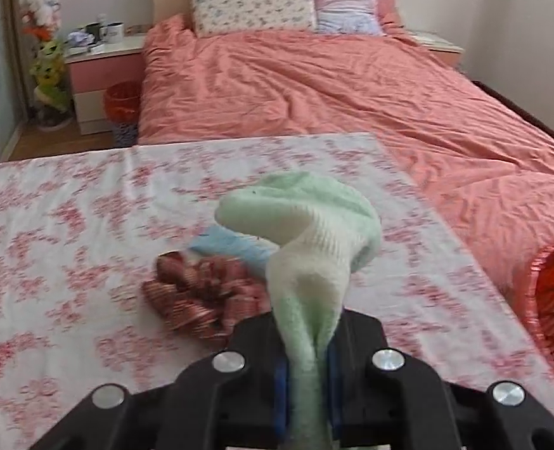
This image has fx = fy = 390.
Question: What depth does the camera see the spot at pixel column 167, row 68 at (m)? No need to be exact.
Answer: 1.4

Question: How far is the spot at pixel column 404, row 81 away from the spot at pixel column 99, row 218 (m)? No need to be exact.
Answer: 1.5

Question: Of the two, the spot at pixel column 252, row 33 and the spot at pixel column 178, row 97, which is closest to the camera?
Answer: spot at pixel column 178, row 97

